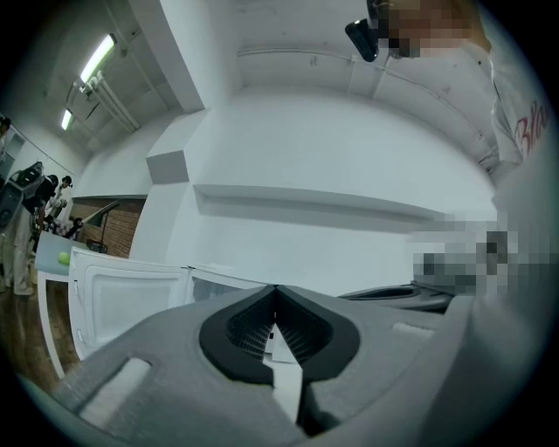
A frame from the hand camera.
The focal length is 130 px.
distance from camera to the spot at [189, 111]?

83.2 centimetres.

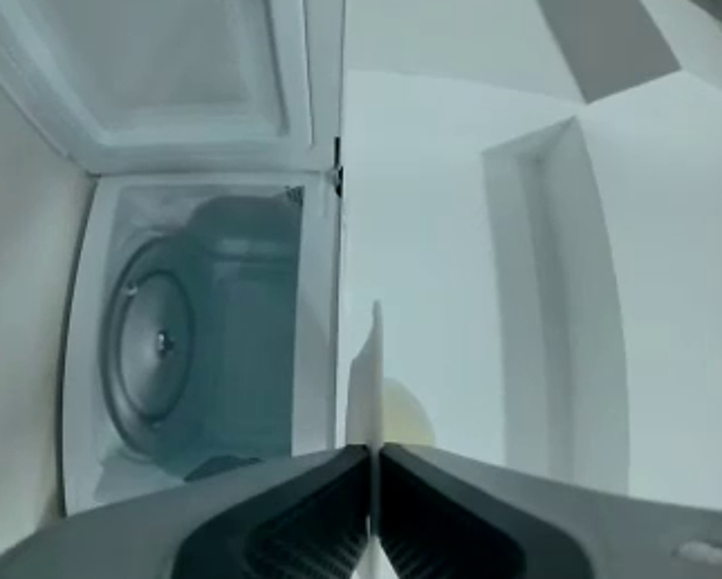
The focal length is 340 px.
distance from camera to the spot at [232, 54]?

17.9 centimetres.

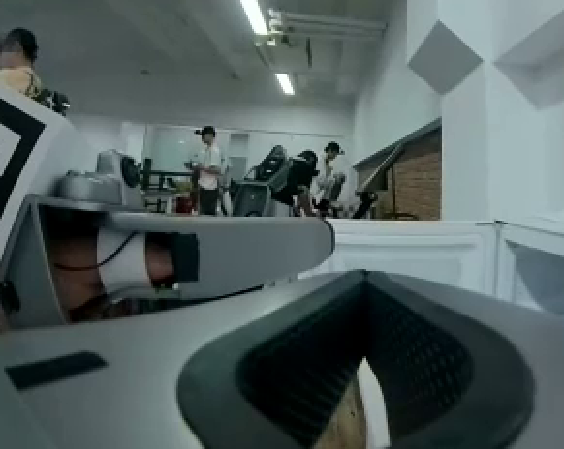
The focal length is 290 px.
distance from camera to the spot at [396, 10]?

226.4 centimetres.

